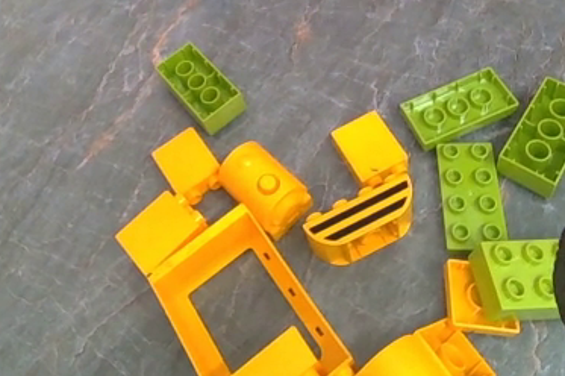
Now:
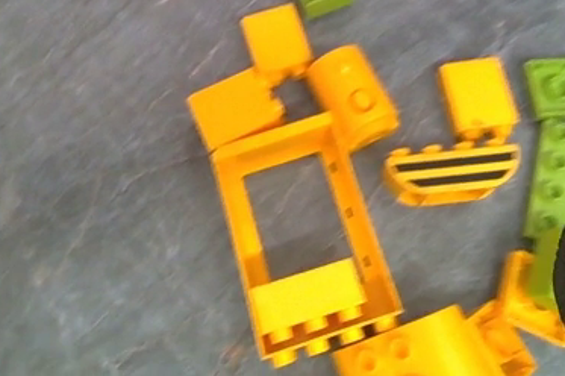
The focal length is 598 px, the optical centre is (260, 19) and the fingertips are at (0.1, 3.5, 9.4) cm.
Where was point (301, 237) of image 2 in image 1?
[256, 332]
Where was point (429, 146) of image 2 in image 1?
[337, 202]
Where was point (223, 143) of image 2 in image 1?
[156, 265]
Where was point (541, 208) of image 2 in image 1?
[452, 221]
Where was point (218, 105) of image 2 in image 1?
[144, 233]
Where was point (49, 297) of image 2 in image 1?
out of view
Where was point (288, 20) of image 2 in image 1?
[192, 140]
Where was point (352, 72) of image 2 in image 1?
[254, 162]
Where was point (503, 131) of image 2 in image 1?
[399, 168]
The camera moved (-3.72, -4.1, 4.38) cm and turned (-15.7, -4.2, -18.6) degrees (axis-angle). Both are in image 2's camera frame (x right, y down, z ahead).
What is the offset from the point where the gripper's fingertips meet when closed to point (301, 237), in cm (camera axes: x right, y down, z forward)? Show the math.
Same point in image 1: (256, 332)
Lens distortion: small
Without the rotation = (256, 332) rotated by (15.7, 4.2, 18.6) degrees = (232, 138)
Parallax in y = 138 − 237 = -99 px
Pixels from centre = 138 − 19 = 119 px
Depth = (focal length × move down − pixels from centre × move ahead) / parallax = (598 × (-4.1) − 119 × 4.38) / (-99) = (-2451.8 − 521.22) / (-99) = -2973.02 / (-99) = 30.0 cm
Right of the camera = (x − centre x) × depth / focal length = (301 − 260) × 30.0 / 598 = 2.1 cm
Down from the camera = (y − centre y) × depth / focal length = (237 − 19) × 30.0 / 598 = 10.9 cm
Offset = (right, down, depth) − fingertips = (2.1, 10.9, 30.0) − (0.1, 3.5, 9.4) = (2.0, 7.4, 20.6) cm
If I closed now, would that point be between the fingertips? no
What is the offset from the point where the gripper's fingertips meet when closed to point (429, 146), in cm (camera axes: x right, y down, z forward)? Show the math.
Same point in image 1: (337, 202)
Lens distortion: small
Without the rotation = (337, 202) rotated by (15.7, 4.2, 18.6) degrees = (342, 57)
Parallax in y = 57 − 146 = -89 px
Pixels from centre = 57 − 19 = 38 px
Depth = (focal length × move down − pixels from centre × move ahead) / parallax = (598 × (-4.1) − 38 × 4.38) / (-89) = (-2451.8 − 166.44) / (-89) = -2618.24 / (-89) = 29.4 cm
Right of the camera = (x − centre x) × depth / focal length = (429 − 260) × 29.4 / 598 = 8.3 cm
Down from the camera = (y − centre y) × depth / focal length = (146 − 19) × 29.4 / 598 = 6.2 cm
Offset = (right, down, depth) − fingertips = (8.3, 6.2, 29.4) − (0.1, 3.5, 9.4) = (8.2, 2.7, 20.0) cm
If I closed now, would that point be between the fingertips? no
